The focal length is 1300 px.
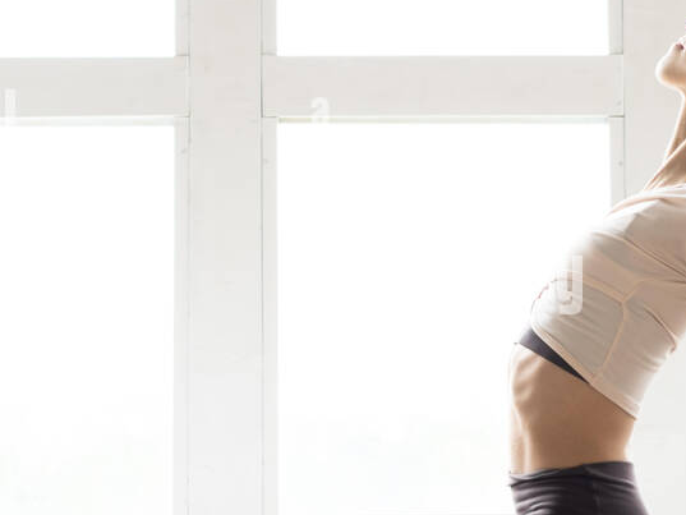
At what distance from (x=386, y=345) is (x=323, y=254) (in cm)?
30

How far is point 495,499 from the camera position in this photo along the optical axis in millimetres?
3433

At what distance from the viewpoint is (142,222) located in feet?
11.8

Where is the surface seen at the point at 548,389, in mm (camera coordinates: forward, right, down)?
(1973, 316, 203)

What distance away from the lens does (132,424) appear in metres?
3.55

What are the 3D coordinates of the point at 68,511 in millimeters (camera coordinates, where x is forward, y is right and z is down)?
(3513, -720, 674)

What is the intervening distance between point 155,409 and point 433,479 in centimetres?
77

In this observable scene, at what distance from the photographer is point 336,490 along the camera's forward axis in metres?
3.46

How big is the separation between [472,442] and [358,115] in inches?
37.0

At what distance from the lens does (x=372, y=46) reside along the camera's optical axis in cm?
364

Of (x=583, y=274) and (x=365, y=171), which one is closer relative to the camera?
(x=583, y=274)

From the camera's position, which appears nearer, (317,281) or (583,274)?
(583,274)

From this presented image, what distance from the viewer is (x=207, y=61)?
3600mm

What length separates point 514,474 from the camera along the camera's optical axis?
203cm

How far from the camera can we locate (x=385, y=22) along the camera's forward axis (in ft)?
12.0

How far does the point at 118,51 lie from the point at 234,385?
38.9 inches

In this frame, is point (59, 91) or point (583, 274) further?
point (59, 91)

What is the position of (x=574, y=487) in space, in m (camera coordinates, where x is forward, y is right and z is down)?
(1.91, 0.35, 0.35)

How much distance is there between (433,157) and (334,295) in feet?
1.53

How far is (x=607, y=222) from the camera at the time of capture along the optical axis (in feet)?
6.80

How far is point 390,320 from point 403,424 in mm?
287
